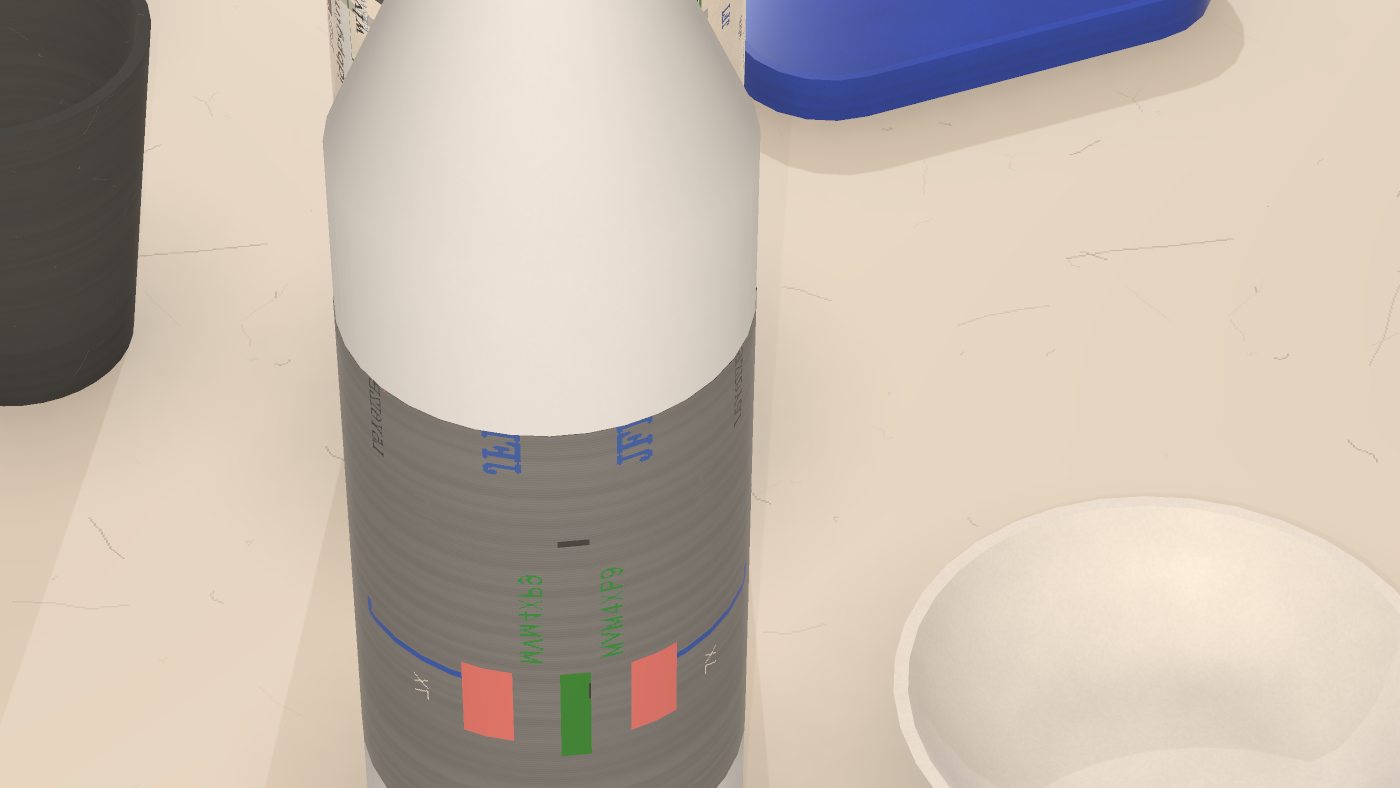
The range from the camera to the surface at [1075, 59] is thirty-nine inches.
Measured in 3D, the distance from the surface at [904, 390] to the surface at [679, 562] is eight inches.
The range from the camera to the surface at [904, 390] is thirty-six inches.
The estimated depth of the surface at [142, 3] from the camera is thirty-four inches.
